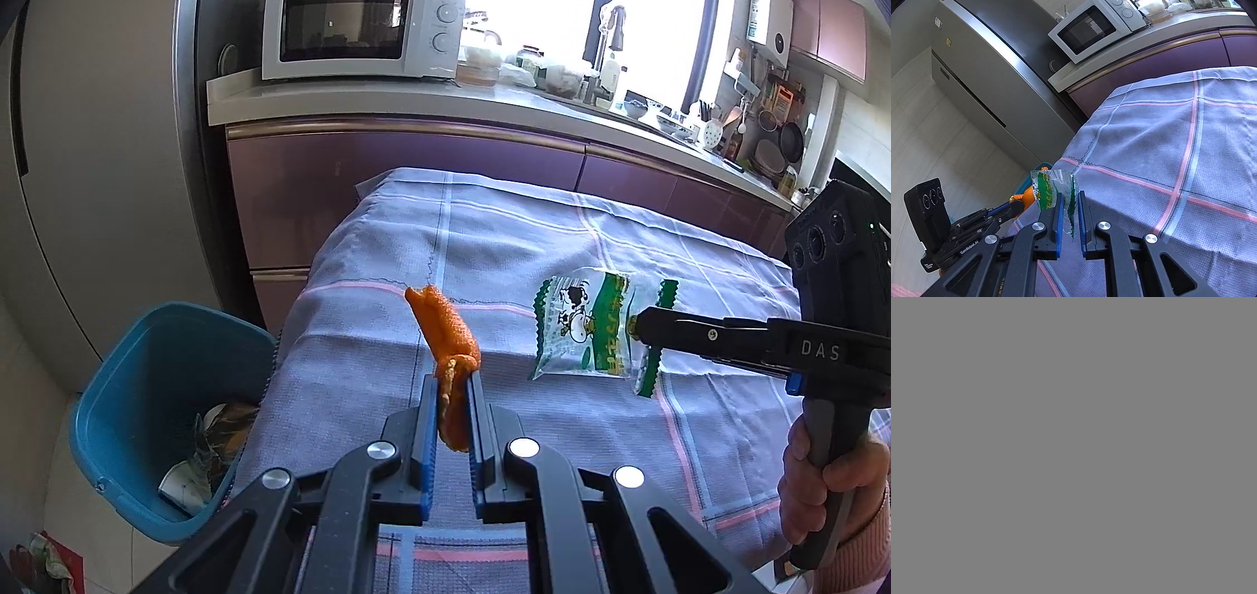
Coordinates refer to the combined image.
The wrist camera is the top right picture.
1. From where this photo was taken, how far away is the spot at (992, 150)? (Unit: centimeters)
132.7 cm
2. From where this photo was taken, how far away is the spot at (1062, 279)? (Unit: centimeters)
12.4 cm
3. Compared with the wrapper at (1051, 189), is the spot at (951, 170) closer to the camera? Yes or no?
No
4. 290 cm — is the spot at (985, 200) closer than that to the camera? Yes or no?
Yes
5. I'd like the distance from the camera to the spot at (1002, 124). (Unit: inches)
39.6 in
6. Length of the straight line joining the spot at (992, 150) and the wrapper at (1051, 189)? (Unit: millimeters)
1417 mm
